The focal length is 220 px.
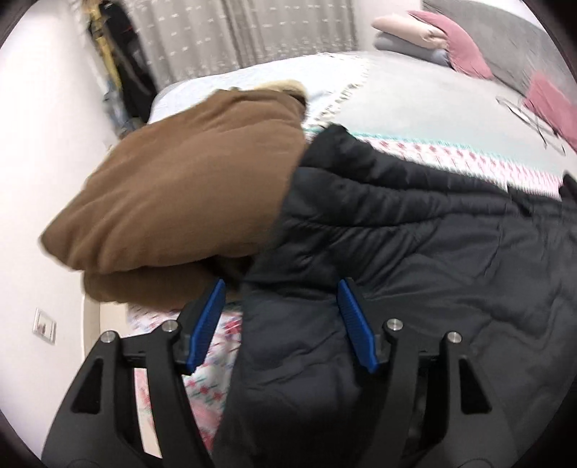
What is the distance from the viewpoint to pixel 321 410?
81 mm

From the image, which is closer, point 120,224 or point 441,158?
point 120,224

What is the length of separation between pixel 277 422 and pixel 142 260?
130 mm

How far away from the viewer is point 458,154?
0.272m

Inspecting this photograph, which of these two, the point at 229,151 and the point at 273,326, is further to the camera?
the point at 229,151

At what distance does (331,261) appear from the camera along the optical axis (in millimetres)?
126

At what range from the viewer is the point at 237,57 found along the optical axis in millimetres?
1524

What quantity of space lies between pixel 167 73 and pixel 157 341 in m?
2.157

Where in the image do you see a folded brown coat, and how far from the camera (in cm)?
[188,187], 13.9 cm

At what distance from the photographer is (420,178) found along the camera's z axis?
0.145 meters

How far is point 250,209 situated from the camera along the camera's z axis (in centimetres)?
13.5

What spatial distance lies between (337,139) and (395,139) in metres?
0.255

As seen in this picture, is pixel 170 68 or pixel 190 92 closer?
pixel 190 92

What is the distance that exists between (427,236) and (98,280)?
27.0 centimetres

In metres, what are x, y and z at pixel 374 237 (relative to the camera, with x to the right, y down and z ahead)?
(0.057, 0.003, 0.130)

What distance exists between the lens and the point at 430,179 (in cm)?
14.8

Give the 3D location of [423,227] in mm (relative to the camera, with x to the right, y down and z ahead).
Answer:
(102, -3, 139)

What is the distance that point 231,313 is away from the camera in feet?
0.550
